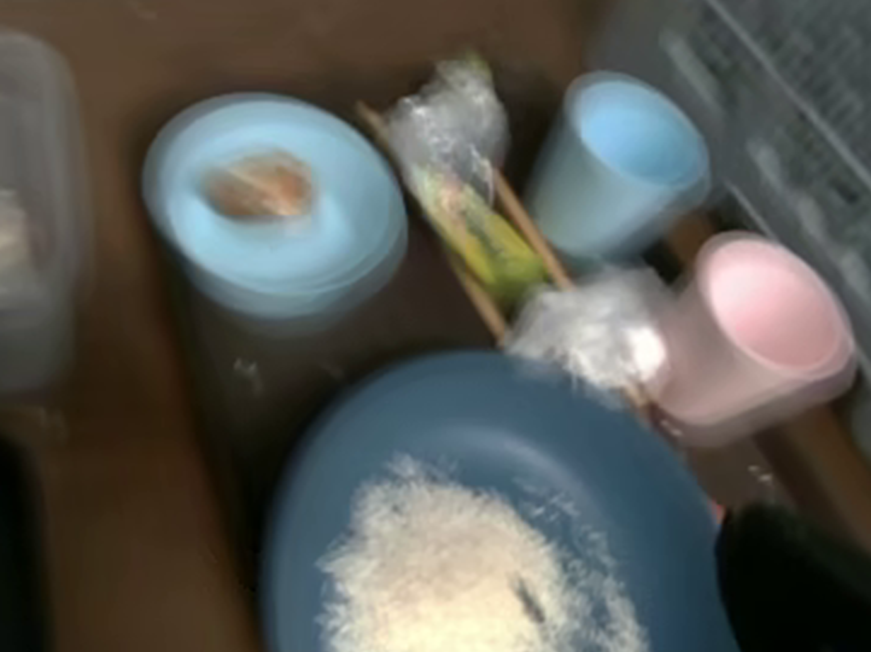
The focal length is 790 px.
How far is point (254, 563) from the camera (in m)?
0.34
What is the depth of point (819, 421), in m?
0.45
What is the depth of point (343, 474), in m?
0.34
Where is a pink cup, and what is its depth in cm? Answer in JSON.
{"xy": [753, 322], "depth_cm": 39.9}
